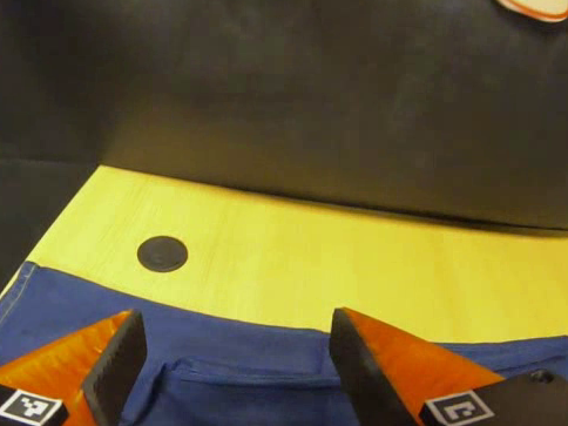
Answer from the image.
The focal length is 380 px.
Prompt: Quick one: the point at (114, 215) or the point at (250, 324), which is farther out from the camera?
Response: the point at (114, 215)

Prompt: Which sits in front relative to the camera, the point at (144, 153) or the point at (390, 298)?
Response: the point at (390, 298)

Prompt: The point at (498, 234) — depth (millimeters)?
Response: about 490 millimeters

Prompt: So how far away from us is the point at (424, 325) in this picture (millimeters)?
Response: about 364 millimeters

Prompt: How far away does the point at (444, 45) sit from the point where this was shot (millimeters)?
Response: about 291 millimeters

